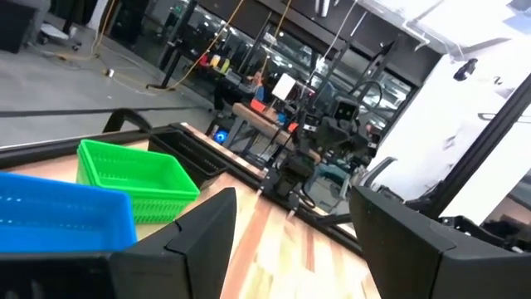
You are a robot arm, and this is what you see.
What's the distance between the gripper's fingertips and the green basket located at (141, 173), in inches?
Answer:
16.6 in
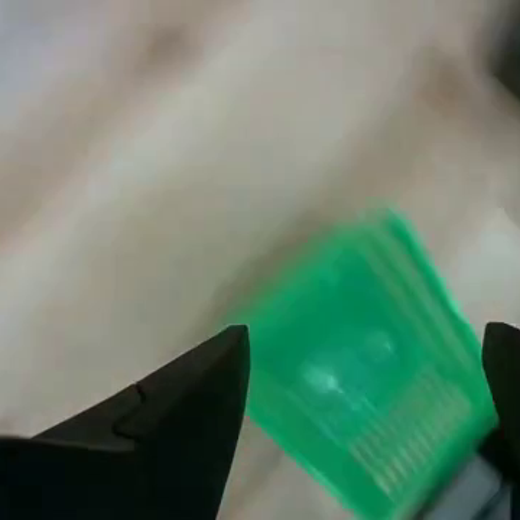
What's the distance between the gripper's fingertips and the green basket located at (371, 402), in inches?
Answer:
8.5 in
